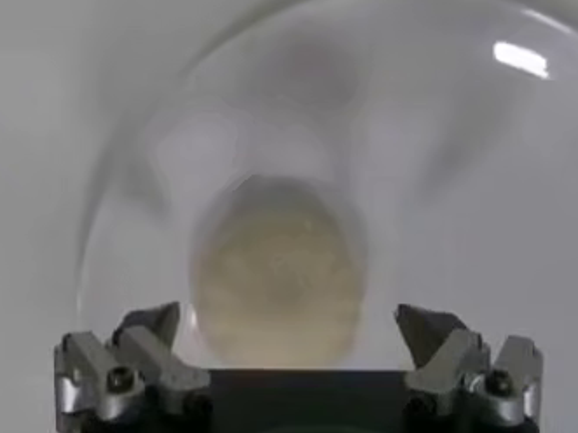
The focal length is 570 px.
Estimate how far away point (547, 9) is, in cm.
29.5
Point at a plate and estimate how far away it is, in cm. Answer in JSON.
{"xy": [536, 206], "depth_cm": 29.1}
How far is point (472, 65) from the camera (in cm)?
27.9
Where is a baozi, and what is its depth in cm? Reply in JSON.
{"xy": [278, 271], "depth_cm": 28.2}
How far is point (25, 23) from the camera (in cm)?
28.3
